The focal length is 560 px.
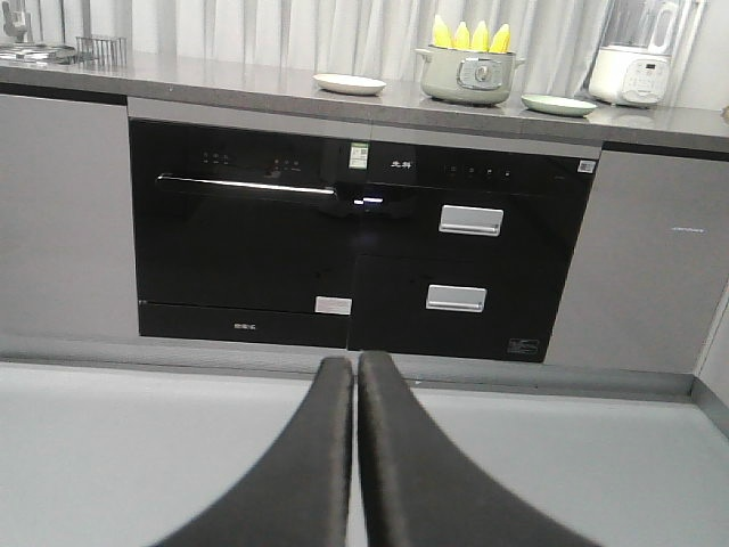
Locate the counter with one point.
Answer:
(228, 82)

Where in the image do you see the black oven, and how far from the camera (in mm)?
(239, 228), 1475 mm

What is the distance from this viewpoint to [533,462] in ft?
4.72

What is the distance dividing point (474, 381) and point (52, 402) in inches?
45.80

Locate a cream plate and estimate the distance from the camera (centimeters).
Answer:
(350,82), 155.6 centimeters

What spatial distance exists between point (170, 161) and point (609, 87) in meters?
1.37

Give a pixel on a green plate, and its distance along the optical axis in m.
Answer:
(558,105), 1.441 m

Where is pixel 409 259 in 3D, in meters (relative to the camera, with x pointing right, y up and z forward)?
(0.155, -0.023, 1.536)

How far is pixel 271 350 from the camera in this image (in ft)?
5.38

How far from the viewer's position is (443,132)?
1400 mm

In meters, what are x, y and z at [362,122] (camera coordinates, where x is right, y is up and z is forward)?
(0.025, 0.314, 1.382)

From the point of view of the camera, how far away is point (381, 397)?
9.6 cm

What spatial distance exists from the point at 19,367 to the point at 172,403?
0.46 meters

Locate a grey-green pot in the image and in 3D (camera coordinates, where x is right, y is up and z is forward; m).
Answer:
(468, 78), at (0.292, 0.435, 1.426)

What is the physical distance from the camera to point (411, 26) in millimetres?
1865

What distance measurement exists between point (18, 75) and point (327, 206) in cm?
77.2

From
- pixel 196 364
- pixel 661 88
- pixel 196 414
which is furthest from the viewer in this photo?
pixel 661 88

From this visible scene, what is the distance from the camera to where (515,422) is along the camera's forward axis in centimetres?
157.9

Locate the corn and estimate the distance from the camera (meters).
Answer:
(463,39), 1.578 meters

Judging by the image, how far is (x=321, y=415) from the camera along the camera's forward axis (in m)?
0.09

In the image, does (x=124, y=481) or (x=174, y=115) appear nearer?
(x=124, y=481)

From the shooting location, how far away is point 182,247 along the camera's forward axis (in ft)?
4.88

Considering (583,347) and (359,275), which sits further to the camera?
(583,347)
